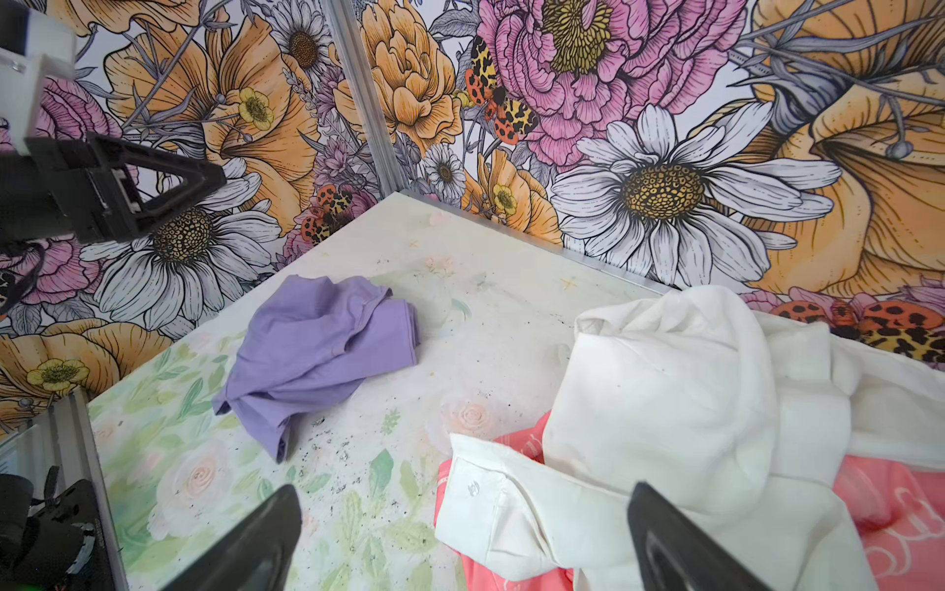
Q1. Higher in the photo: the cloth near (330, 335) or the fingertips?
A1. The cloth near (330, 335) is higher in the photo.

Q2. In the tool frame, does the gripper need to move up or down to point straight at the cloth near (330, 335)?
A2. Move the gripper down.

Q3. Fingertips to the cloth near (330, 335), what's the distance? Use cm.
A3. The gap is 41.6 cm.

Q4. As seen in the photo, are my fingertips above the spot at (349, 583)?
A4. Yes.

